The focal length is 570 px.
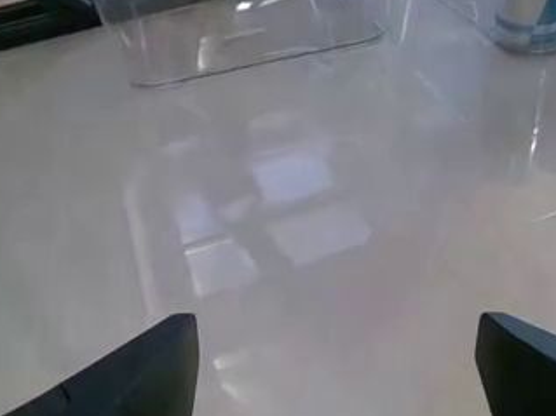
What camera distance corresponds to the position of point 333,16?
0.491m

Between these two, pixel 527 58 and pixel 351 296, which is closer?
pixel 351 296

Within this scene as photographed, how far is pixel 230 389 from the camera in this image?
268mm

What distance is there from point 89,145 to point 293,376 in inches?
10.39

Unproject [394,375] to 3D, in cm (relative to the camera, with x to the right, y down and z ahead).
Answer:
(5.5, 7.9, 26.2)

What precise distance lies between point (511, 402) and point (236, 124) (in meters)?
0.367

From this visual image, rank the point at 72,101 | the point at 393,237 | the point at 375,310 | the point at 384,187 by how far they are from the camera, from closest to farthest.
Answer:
the point at 375,310 → the point at 393,237 → the point at 384,187 → the point at 72,101

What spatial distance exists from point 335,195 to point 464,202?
7.9 centimetres

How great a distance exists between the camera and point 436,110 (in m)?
0.417

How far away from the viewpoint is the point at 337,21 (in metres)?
0.495

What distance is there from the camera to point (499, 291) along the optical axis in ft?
0.953

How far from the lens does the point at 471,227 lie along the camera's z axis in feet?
1.072

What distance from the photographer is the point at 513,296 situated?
28.7 centimetres

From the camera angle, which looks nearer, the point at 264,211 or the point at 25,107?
the point at 264,211

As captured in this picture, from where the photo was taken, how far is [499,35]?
1.541 ft

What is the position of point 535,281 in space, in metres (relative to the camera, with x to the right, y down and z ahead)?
(0.136, 0.039, 0.292)

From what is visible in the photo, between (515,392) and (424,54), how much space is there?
42.9 centimetres

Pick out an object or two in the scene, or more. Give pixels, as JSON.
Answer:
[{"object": "clear tray", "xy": [246, 4]}]
